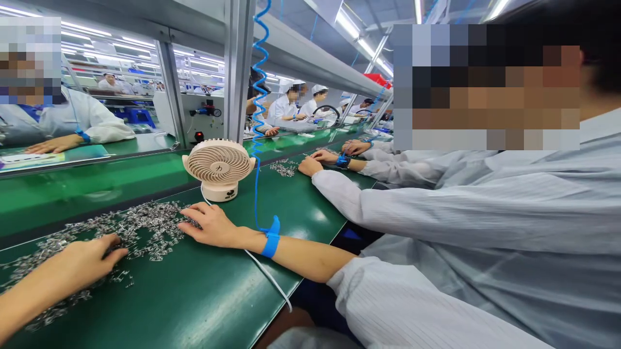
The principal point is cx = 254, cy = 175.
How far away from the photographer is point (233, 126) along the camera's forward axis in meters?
0.41

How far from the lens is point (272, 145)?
110.6cm

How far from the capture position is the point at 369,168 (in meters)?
0.63

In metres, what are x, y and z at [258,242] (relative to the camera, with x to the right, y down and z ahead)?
(0.007, 0.146, 0.257)

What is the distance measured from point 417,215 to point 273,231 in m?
0.25

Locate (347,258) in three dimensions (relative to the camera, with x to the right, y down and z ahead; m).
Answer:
(0.146, 0.168, 0.241)

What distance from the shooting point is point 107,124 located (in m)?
0.74

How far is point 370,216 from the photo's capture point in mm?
320

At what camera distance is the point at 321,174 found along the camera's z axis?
492mm

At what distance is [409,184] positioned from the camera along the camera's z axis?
0.64 meters

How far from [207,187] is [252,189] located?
13.8 cm

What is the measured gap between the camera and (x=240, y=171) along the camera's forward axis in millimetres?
339

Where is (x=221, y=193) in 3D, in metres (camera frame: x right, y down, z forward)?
(-0.077, 0.055, 0.378)

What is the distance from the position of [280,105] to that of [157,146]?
4.965 feet

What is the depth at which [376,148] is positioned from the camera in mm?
866

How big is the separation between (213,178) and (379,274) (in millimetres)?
314

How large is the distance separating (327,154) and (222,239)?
60.1 cm
